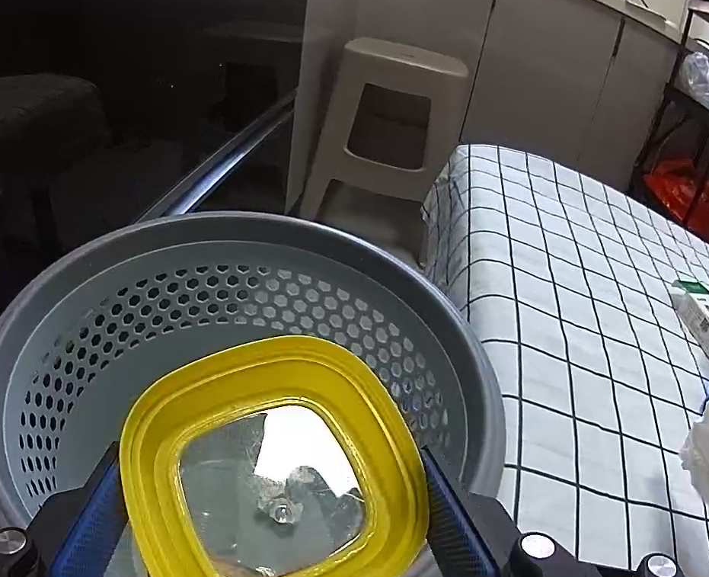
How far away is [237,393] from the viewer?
11.9 centimetres

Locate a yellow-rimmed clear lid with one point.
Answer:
(275, 483)

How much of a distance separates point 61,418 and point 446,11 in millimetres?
1244

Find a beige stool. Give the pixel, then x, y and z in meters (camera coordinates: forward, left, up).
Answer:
(397,117), at (0.956, -0.100, 0.364)

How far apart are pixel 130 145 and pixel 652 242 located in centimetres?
58.4

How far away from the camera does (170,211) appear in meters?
0.48

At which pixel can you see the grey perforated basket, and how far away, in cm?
(199, 308), 32.7 cm

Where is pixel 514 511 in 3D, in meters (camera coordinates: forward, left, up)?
(0.197, -0.080, -0.102)

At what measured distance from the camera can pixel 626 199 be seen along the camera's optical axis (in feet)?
1.83

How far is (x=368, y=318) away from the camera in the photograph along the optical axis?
31.3 centimetres

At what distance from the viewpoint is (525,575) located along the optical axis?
0.07 metres

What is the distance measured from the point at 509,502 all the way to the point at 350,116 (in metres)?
0.91

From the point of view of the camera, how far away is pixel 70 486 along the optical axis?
0.726 feet

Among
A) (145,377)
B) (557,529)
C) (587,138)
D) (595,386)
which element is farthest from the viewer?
(587,138)

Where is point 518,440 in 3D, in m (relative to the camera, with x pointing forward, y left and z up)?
(0.230, -0.090, -0.078)

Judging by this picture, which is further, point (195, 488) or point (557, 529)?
point (557, 529)

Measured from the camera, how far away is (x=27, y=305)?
0.666 feet

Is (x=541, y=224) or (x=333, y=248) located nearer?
(x=333, y=248)

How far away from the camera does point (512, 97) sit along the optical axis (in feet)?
3.83

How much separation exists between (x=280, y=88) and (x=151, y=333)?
53.9 cm
